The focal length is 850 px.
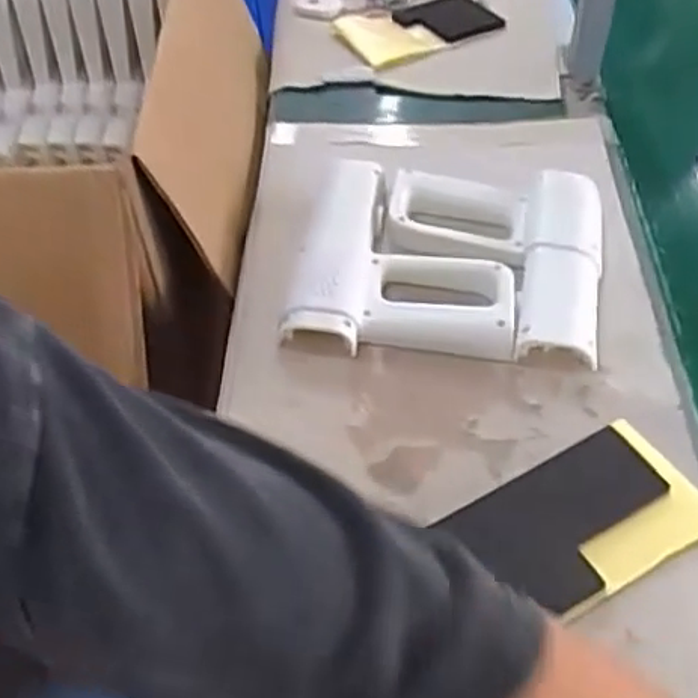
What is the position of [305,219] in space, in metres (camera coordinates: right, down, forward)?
(-0.037, -0.110, 0.734)

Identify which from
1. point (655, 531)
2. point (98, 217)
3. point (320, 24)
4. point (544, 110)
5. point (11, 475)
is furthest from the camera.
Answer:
point (320, 24)

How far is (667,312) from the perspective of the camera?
26.99 inches

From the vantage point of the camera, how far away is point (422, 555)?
29.5cm

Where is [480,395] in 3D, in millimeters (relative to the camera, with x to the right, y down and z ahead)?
(96, 34, 619)

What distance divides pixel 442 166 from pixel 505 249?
0.121 metres

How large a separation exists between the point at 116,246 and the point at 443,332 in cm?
25.1

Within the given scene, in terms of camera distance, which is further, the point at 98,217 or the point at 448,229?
the point at 448,229

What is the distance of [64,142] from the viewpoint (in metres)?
0.864

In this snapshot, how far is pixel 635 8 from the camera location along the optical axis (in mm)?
1208

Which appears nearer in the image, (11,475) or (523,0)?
(11,475)

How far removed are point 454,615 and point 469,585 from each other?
0.012 m

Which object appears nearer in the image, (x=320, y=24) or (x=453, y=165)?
(x=453, y=165)

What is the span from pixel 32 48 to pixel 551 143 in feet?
1.765

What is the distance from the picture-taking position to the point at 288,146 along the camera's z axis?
0.818m

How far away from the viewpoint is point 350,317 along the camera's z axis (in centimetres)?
64.2

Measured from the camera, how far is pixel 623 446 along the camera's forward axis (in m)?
0.576

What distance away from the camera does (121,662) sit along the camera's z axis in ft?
0.913

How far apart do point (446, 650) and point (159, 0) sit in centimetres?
75.7

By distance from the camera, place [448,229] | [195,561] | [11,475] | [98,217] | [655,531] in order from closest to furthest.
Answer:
[11,475]
[195,561]
[655,531]
[98,217]
[448,229]

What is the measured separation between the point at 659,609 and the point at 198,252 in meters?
0.431

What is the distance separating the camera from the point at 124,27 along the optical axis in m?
0.876

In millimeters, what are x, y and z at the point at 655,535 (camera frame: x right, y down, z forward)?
(190, 116, 517)
